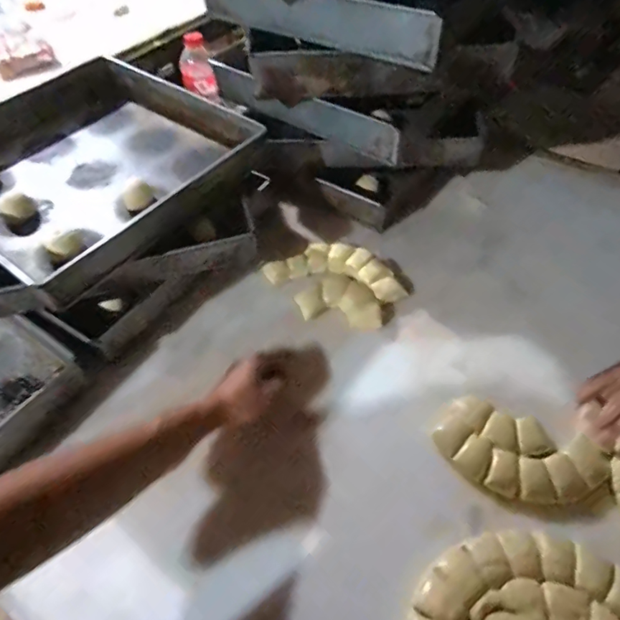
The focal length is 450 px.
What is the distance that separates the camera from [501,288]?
78.3 centimetres

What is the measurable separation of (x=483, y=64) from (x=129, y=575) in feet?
2.814

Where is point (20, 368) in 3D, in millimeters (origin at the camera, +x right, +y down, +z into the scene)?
(-437, 88, 675)

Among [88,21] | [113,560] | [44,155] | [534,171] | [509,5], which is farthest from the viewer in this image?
[88,21]

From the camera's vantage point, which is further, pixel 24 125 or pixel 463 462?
pixel 24 125

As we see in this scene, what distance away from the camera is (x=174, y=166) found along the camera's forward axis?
722 mm

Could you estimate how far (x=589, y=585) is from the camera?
0.474 m

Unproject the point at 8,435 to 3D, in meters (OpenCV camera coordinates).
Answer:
(-0.368, 0.153, 0.545)

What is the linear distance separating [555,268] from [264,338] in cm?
52.5

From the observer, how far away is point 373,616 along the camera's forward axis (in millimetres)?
484

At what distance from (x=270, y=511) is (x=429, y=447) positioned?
0.216 metres

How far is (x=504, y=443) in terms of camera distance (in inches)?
22.26

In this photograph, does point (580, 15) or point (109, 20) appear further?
point (109, 20)

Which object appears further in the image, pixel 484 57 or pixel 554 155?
pixel 554 155

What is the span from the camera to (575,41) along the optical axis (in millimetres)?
685

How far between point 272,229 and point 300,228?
0.056 metres

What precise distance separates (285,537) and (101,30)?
180.4 centimetres

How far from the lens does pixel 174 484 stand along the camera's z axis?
1.852ft

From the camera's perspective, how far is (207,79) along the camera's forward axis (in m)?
0.859

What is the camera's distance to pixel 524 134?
83.0 centimetres

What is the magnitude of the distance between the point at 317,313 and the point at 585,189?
0.590m

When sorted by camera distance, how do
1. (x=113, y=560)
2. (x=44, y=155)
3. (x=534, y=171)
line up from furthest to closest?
(x=534, y=171)
(x=44, y=155)
(x=113, y=560)

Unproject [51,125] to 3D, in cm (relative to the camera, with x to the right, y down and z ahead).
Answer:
(-47.1, -33.5, 81.5)
